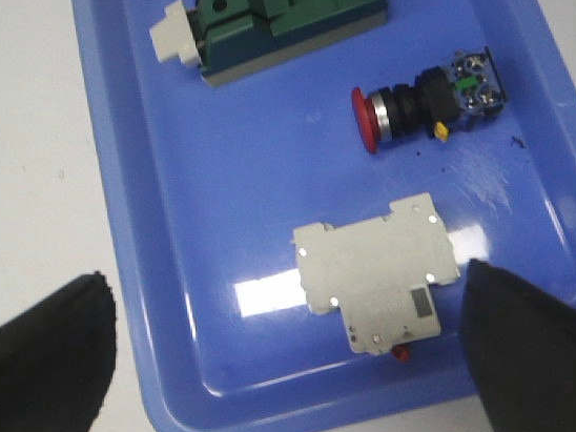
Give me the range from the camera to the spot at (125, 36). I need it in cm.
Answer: roughly 35.1cm
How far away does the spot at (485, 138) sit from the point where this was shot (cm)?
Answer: roughly 29.5cm
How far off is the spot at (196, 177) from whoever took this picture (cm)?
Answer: roughly 32.9cm
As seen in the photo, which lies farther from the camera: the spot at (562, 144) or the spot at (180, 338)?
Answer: the spot at (180, 338)
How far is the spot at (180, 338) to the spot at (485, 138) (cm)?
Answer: roughly 21.0cm
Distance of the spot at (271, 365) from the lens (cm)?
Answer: roughly 30.1cm
